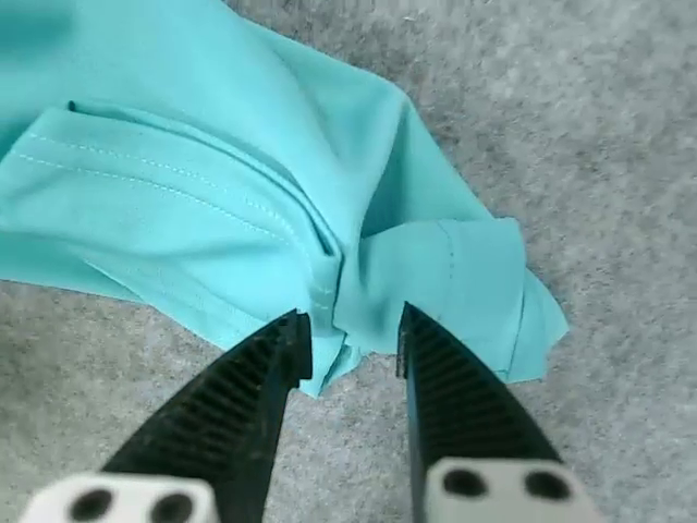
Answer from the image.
What distance is pixel [211, 413] from the camera at? Round it.
Maybe 9 centimeters.
depth of pixel [321, 481]
Round it.
That's 24 centimeters.
Distance of pixel [114, 503] from camera < 4 centimeters? Yes or no?
No.
I need the actual distance from pixel [359, 461] to pixel [182, 231], not the on-screen one. Round it.
My estimate is 14 centimeters.
